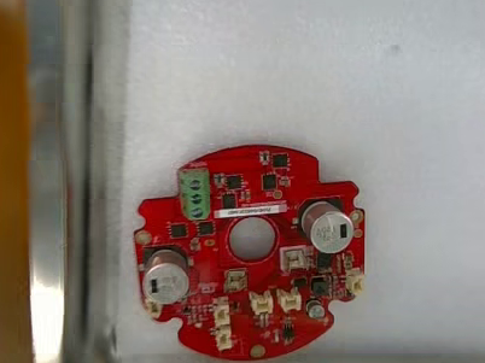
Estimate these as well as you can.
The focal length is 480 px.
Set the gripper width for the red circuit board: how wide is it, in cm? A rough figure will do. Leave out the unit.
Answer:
9
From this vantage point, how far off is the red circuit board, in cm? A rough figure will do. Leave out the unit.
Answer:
19
